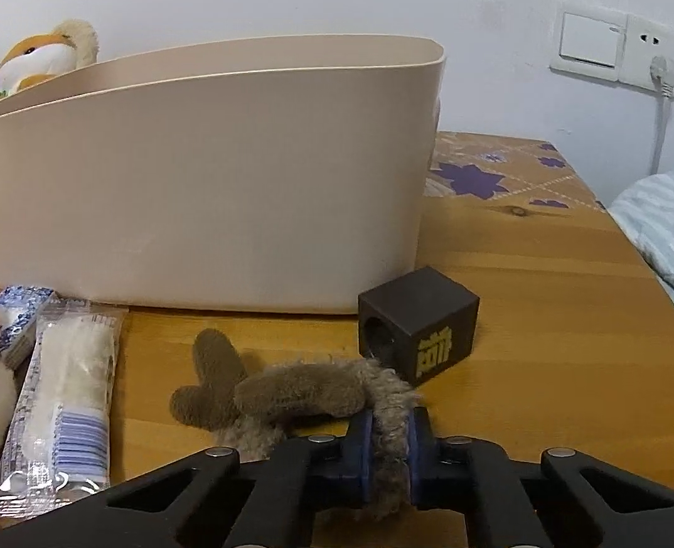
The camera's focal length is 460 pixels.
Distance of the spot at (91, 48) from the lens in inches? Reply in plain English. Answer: Maybe 15.0 inches.
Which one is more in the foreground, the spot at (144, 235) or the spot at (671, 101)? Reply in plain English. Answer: It looks like the spot at (144, 235) is nearer.
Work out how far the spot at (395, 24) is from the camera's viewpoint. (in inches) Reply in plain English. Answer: 18.0 inches.
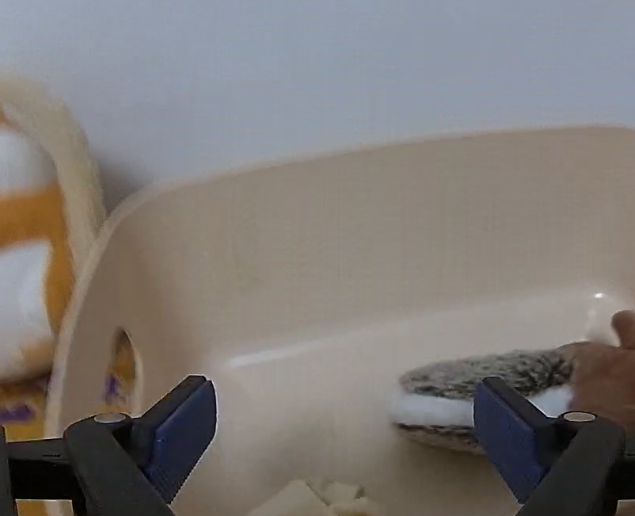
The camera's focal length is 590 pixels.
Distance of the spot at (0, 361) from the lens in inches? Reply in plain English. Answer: Maybe 12.3 inches.
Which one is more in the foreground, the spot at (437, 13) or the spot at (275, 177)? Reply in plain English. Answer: It looks like the spot at (275, 177) is nearer.
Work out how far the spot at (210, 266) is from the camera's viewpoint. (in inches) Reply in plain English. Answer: 12.8 inches.
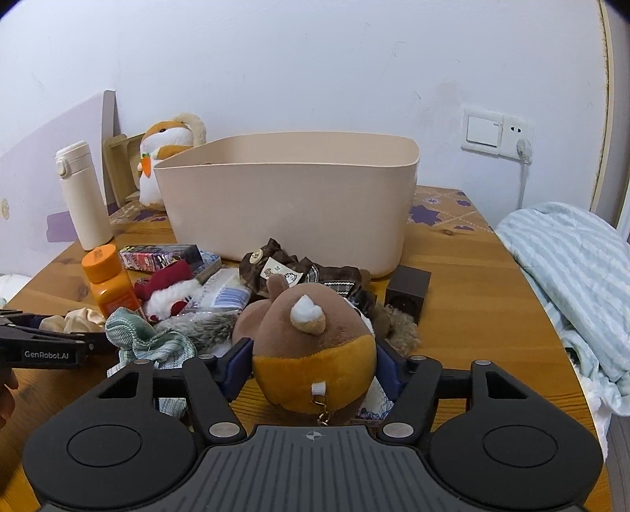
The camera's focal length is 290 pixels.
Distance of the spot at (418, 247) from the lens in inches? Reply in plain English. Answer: Maybe 13.7 inches.
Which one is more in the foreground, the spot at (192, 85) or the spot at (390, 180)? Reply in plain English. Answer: It looks like the spot at (390, 180) is nearer.
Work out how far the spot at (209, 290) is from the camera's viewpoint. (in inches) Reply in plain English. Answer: 9.0 inches.
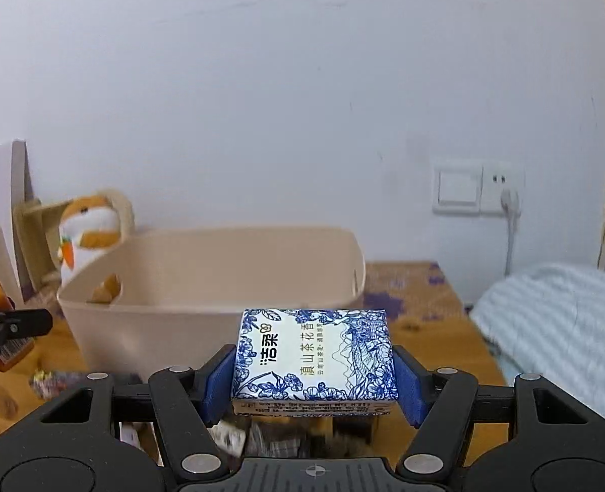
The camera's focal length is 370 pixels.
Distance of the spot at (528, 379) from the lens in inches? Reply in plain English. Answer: Maybe 3.2 inches.
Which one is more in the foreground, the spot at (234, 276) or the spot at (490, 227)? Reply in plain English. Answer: It looks like the spot at (234, 276) is nearer.
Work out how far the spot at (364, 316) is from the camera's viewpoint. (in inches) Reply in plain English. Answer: 5.5 inches.
